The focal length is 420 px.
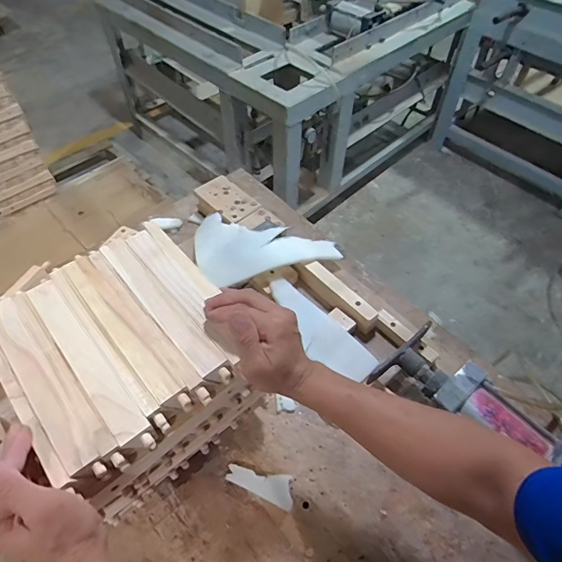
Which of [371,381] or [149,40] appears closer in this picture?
[371,381]

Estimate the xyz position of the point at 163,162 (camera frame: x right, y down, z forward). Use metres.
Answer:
(-0.656, -0.664, 2.351)

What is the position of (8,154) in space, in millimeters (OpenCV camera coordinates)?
(-1164, -539, 1789)

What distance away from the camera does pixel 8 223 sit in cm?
188.9

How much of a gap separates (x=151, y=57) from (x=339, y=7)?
1.065m

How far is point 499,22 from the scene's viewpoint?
196.6 cm

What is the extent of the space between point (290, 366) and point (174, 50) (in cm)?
183.6

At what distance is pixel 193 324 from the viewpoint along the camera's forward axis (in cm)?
50.1

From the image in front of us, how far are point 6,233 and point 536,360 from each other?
2294 mm

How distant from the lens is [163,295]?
527 millimetres

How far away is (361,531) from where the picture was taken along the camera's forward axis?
0.583m

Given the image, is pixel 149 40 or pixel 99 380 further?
pixel 149 40

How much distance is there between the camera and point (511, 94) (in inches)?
75.38

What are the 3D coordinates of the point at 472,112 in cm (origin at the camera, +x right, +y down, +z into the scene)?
(100.1, -88.5, 219.7)

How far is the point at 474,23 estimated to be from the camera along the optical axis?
2.112 meters

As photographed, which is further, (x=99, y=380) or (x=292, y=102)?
(x=292, y=102)

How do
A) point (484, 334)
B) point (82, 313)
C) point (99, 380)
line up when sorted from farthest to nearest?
point (484, 334), point (82, 313), point (99, 380)

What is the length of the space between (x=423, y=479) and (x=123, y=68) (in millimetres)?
2446

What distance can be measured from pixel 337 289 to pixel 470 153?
6.367 feet

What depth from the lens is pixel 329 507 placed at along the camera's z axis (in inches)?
23.60

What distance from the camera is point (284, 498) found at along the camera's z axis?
0.604 meters

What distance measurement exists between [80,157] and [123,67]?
1.731 ft

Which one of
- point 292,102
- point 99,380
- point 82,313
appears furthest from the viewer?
point 292,102
